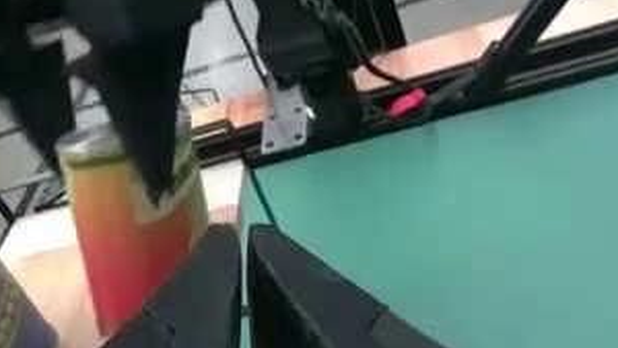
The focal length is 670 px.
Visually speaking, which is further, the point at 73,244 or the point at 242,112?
the point at 242,112

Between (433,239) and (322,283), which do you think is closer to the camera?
(322,283)

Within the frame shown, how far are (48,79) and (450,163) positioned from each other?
411mm

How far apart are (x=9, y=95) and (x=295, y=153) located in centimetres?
43.7

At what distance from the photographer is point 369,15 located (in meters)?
1.065

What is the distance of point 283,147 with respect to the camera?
0.717 metres

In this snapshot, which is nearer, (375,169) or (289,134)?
(375,169)

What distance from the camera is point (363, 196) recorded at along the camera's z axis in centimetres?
63.5

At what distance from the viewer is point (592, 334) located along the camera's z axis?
0.465m

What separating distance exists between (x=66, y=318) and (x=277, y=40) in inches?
12.86

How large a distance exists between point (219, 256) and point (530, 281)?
454 mm

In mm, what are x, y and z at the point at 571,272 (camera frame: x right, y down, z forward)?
(177, 67, 506)

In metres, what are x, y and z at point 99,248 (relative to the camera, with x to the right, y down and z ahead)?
(-0.094, 0.034, 0.293)

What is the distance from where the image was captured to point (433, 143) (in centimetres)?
66.5

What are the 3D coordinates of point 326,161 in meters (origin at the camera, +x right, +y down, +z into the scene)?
(0.015, -0.013, 0.696)

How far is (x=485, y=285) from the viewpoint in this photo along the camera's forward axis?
20.43 inches

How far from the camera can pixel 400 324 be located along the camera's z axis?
0.074 meters

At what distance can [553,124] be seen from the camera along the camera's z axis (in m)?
0.633

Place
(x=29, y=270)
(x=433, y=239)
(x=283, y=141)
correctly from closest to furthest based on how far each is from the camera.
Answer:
1. (x=29, y=270)
2. (x=433, y=239)
3. (x=283, y=141)

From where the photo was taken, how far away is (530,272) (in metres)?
0.516

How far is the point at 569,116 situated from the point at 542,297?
0.674 ft

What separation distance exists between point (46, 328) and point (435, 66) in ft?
1.732

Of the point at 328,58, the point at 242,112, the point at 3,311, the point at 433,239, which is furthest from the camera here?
the point at 242,112
